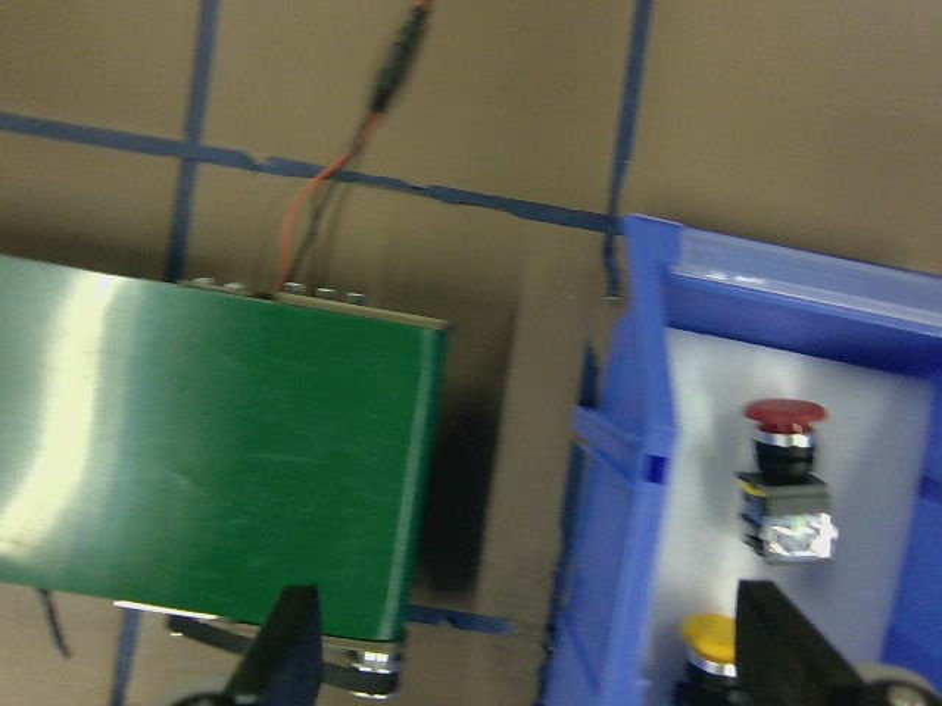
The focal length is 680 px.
Prompt: Please tell me the depth of the yellow button at (x=708, y=633) as seen from the camera.
Response: I'd say 14 inches.

Prompt: If the end effector should aim straight at the yellow button at (x=708, y=633), what in-plane move is needed?
Response: That's 4 inches to the right and 4 inches down.

